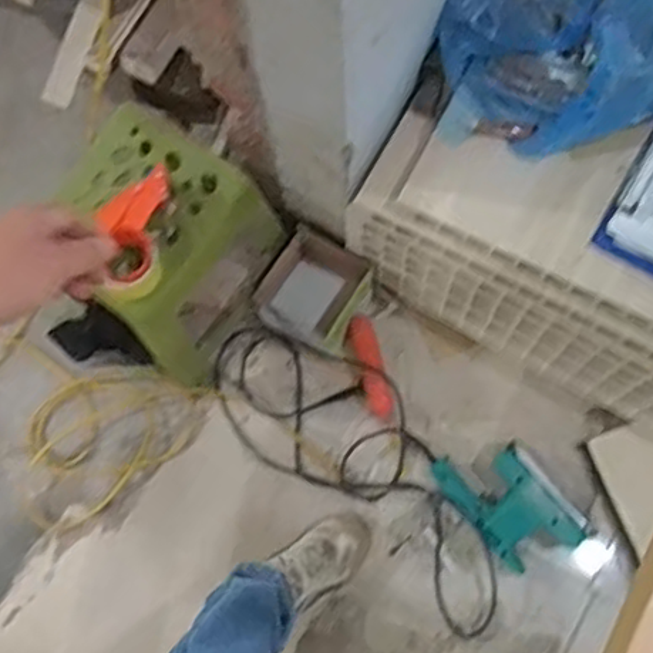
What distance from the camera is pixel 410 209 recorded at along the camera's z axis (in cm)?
107.6

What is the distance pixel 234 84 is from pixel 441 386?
61.3 cm

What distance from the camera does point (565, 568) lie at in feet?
4.103

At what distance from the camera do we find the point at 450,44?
1.105 meters

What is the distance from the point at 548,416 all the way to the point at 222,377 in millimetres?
541

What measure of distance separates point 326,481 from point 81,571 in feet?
1.376

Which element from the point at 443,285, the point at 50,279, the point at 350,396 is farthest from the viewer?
the point at 350,396

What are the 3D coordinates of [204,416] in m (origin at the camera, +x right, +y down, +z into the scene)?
(-0.204, 0.150, 1.349)

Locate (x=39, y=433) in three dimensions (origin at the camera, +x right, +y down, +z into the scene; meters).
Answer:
(-0.476, 0.177, 1.337)

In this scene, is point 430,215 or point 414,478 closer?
point 430,215

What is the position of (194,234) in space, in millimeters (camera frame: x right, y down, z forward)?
(-184, -128, 1134)

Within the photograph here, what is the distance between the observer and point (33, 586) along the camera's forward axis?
4.224 feet

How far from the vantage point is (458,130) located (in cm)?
106.3

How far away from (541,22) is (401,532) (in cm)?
76.7

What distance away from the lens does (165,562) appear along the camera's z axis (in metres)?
1.298

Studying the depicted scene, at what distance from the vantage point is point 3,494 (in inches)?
51.69

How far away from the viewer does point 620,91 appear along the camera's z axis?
98.4 centimetres

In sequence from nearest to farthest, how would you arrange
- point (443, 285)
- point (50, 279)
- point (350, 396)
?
point (50, 279), point (443, 285), point (350, 396)

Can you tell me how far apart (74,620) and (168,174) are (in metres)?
0.720

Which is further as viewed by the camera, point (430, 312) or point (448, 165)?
point (430, 312)

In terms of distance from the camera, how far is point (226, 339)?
4.493 ft

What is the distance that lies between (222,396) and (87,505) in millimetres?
282

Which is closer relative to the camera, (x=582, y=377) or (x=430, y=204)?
(x=430, y=204)
